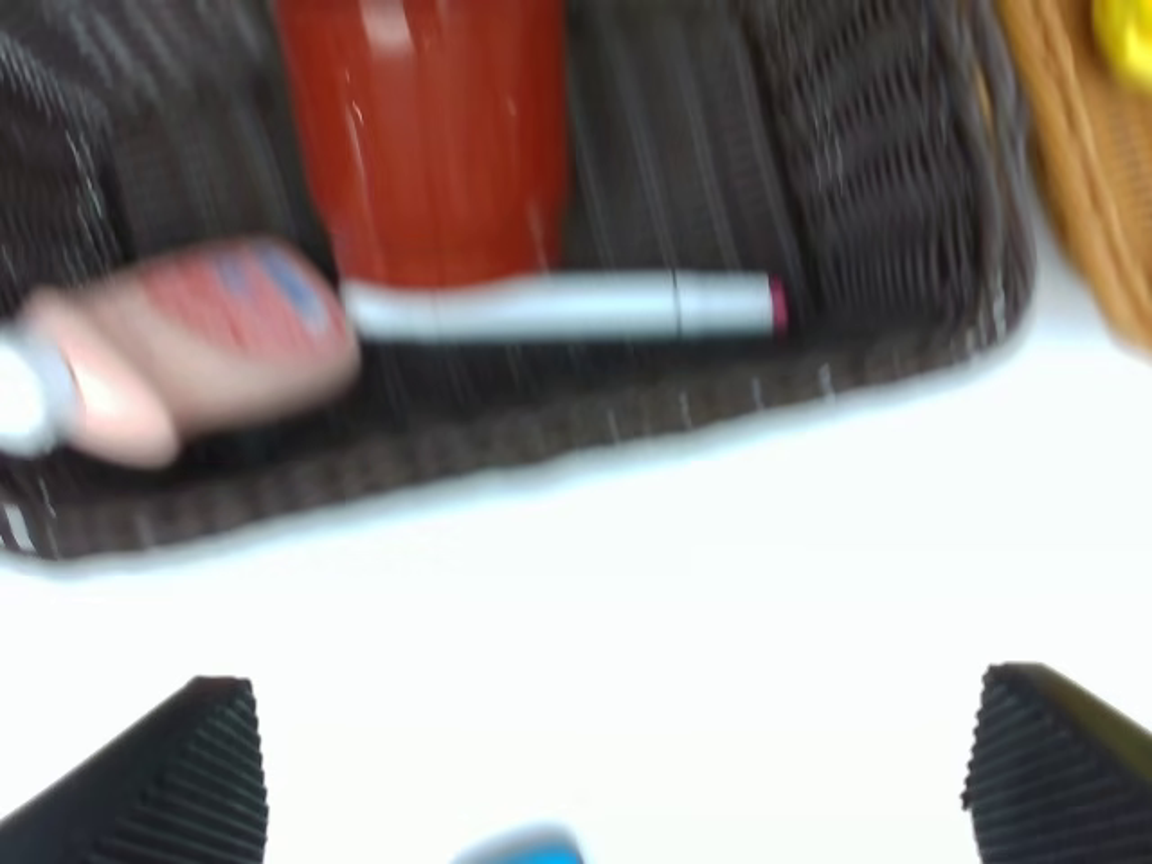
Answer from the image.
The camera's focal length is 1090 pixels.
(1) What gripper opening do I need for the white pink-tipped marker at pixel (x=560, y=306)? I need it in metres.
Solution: I'd say 0.023 metres.
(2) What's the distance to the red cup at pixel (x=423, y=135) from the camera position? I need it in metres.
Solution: The camera is 0.298 metres from the red cup at pixel (x=423, y=135).
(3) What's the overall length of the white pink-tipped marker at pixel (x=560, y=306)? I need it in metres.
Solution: around 0.138 metres
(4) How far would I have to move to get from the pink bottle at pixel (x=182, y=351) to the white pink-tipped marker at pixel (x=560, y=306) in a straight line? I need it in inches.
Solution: I get 4.7 inches.
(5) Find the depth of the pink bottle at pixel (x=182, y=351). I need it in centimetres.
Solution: Approximately 29.6 centimetres.
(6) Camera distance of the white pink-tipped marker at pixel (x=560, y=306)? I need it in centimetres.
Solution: I'd say 35.7 centimetres.
